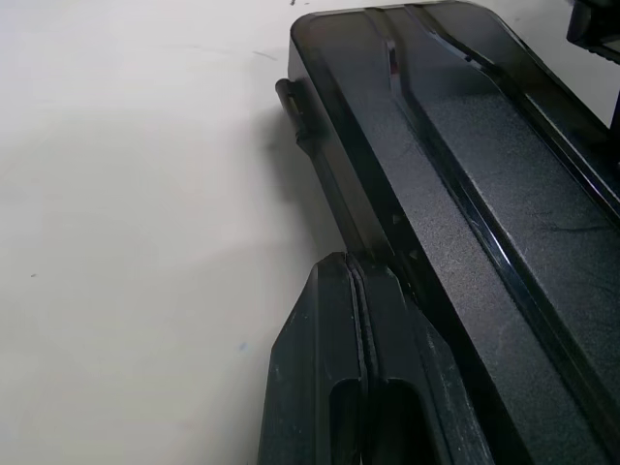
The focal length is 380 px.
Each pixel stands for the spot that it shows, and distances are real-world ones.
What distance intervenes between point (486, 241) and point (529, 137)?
0.130 feet

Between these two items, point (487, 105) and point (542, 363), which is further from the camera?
point (487, 105)

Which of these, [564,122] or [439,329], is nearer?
[439,329]

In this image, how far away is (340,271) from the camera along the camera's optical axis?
0.080 metres

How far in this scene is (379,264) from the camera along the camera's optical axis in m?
0.083

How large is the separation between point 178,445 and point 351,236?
0.215 feet

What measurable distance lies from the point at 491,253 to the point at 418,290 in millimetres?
18

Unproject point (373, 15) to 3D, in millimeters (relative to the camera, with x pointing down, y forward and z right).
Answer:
(-76, 130, 22)

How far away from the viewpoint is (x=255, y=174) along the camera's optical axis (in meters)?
0.128

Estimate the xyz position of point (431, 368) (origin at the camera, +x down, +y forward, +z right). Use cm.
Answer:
(2.1, 5.9, 1.9)

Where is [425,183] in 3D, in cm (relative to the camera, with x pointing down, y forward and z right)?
(-1.2, 9.1, 2.8)

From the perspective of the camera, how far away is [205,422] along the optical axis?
0.290ft

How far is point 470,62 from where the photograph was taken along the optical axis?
0.119 m

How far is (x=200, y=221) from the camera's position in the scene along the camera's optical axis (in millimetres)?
117

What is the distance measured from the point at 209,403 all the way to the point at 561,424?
72mm

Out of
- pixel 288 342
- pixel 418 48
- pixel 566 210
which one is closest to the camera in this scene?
pixel 288 342

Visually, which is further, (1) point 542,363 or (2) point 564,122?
(2) point 564,122

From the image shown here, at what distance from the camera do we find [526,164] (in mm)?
97

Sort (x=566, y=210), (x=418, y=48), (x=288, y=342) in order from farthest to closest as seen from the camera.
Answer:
(x=418, y=48), (x=566, y=210), (x=288, y=342)

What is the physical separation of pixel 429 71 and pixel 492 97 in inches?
0.79

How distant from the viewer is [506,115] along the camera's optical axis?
0.106 m

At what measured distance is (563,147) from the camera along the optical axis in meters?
0.102

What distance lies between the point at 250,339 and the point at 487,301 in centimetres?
5.8
